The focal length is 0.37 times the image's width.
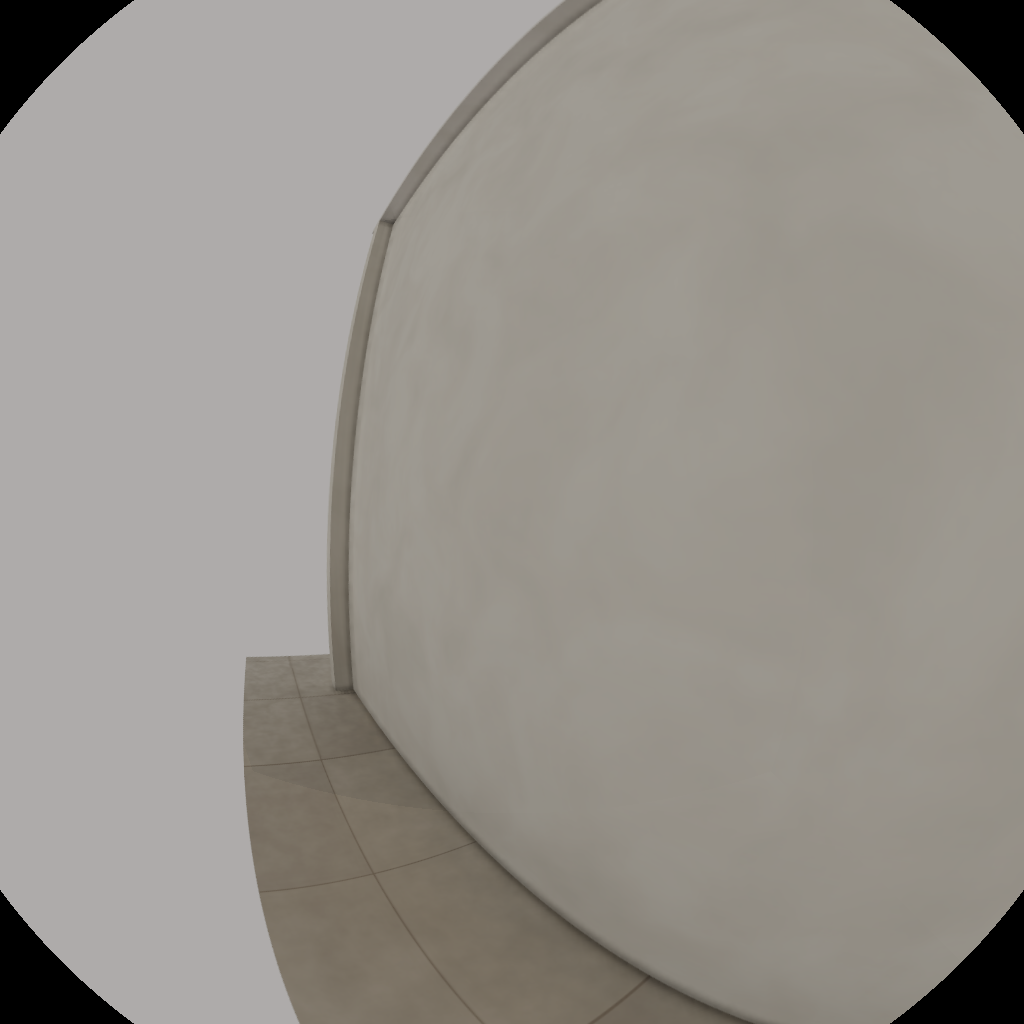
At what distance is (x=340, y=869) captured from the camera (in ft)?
1.910

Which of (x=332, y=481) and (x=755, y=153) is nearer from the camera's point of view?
(x=755, y=153)

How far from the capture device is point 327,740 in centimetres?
122.0

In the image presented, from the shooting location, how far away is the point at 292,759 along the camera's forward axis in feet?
3.381

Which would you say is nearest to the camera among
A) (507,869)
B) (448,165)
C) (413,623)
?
(507,869)

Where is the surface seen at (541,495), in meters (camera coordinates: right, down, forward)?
(0.051, -0.028, 0.660)

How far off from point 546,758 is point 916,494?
2.240ft

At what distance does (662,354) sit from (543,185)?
0.635 m

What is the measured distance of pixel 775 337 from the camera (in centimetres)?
33.7

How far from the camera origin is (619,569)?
1.696 feet

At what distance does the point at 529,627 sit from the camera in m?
0.665

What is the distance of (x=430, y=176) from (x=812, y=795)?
2584 mm

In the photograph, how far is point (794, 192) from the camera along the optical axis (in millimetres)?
272

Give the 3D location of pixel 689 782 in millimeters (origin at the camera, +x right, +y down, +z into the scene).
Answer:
(234, 356, 379)

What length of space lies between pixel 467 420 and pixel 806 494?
2.397ft

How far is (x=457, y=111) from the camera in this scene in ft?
3.637

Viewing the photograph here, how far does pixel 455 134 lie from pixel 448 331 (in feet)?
4.660

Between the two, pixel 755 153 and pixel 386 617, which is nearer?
pixel 755 153

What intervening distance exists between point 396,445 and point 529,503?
0.779 meters

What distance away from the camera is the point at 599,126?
0.538m

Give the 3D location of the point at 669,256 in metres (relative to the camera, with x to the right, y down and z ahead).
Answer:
(0.233, -0.378, 0.447)

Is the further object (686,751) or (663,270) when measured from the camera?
(663,270)

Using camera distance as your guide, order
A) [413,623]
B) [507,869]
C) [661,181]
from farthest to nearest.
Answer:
[413,623], [507,869], [661,181]
